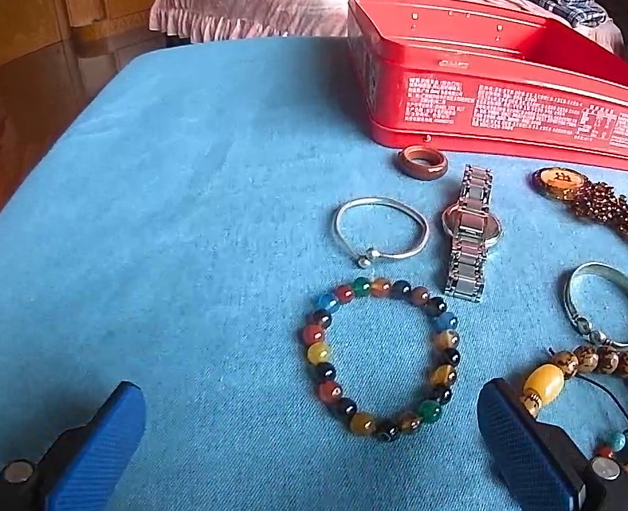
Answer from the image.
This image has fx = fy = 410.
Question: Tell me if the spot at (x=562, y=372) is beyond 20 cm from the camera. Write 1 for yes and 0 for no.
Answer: 0

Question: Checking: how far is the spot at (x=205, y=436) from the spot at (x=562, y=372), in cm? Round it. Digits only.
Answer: 13

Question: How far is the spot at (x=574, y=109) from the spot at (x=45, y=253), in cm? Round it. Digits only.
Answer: 33

